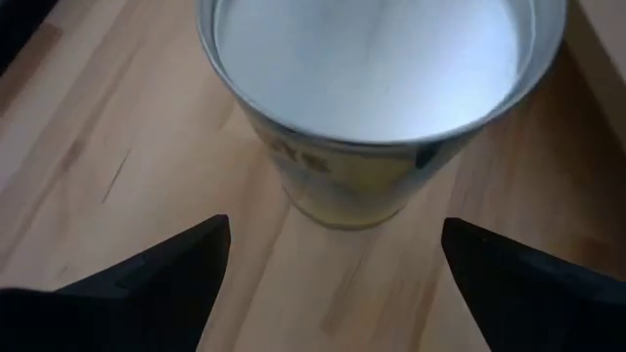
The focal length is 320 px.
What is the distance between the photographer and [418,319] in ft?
0.43

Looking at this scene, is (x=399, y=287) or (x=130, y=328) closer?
(x=130, y=328)

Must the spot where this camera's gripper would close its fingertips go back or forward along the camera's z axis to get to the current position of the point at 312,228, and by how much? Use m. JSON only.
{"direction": "forward", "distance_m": 0.036}

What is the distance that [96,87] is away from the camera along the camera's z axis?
171 mm

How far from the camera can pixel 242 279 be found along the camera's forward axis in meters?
0.14

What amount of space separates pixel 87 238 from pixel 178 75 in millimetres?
93

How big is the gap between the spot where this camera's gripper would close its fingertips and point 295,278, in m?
0.04

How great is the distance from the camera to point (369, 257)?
5.53 inches

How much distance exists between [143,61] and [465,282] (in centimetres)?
18.9

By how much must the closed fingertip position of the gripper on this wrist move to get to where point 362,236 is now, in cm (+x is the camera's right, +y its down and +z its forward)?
(1.1, 0.7, 3.4)

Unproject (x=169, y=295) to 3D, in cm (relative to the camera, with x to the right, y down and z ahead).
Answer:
(-3.1, 2.5, 6.8)

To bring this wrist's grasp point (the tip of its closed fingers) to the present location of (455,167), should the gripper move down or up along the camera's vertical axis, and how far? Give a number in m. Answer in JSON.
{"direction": "up", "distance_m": 0.024}

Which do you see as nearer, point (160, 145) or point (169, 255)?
point (169, 255)

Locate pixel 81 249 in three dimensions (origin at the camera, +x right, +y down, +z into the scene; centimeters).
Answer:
(-10.8, 3.3, 14.6)

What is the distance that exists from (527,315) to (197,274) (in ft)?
0.26

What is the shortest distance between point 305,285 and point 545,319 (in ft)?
0.30

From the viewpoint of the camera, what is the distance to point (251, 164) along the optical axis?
155 mm

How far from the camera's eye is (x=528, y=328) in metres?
0.07

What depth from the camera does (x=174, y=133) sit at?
16.2cm

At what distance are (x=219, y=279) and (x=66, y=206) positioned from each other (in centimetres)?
11.0

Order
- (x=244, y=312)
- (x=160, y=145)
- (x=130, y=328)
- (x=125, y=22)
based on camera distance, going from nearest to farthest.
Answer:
1. (x=130, y=328)
2. (x=244, y=312)
3. (x=160, y=145)
4. (x=125, y=22)

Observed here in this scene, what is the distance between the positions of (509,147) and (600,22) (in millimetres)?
58

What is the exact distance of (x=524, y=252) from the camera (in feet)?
0.25

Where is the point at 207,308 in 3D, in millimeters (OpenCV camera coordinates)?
(-30, 36, 88)

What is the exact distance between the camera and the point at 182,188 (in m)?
0.15

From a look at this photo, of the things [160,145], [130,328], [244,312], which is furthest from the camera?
[160,145]

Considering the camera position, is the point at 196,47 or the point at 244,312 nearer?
the point at 244,312
